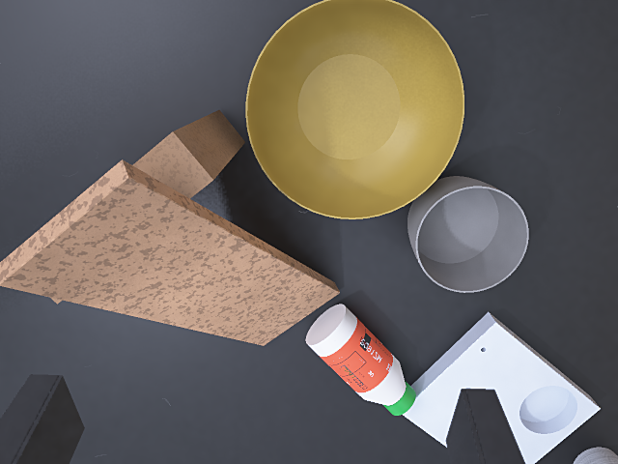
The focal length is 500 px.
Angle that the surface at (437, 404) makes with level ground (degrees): 0
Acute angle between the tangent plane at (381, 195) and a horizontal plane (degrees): 63
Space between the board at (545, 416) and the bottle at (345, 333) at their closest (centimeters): 0.7
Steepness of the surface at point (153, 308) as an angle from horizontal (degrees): 45
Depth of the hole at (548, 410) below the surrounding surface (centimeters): 1.7
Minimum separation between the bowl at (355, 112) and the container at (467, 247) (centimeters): 1.3
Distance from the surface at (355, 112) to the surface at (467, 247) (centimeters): 15.3
